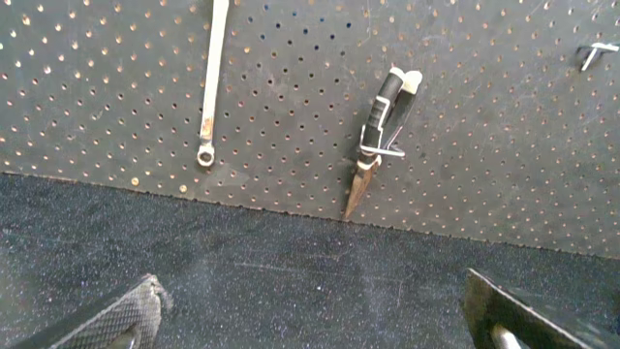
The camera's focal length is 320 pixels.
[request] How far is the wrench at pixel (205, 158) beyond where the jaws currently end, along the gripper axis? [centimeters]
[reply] 24 centimeters forward.
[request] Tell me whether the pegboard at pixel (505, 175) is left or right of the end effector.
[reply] right
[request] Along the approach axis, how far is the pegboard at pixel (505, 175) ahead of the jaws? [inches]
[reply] Estimated 10 inches.
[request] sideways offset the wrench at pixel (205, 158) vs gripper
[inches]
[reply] Best guess: 5 inches to the left.
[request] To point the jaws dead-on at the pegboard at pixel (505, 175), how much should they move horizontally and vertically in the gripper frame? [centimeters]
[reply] It's 22 centimeters to the right and 9 centimeters down in the gripper's frame.
